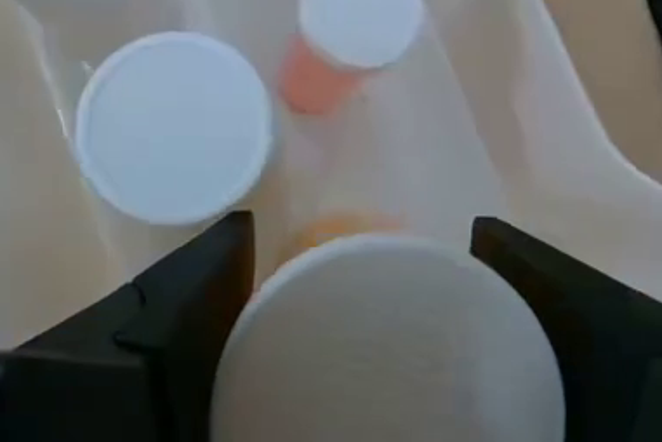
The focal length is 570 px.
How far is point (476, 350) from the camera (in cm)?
6.7
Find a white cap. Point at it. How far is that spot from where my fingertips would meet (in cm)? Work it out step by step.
Where the fingertips would meet: at (372, 246), depth ≈ 11.0 cm
White cap: at (174, 117), depth ≈ 10.2 cm
Ahead = object depth - fingertip depth = 10.2 - 11.0 = -0.8 cm
Right of the fingertips ≈ -3.6 cm
Down from the fingertips ≈ -2.5 cm
Total distance = √(ahead² + right² + down²) = √((-0.8)² + (-3.6)² + (-2.5)²) = 4.5 cm
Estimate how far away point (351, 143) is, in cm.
18.1
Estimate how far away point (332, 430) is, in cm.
6.5
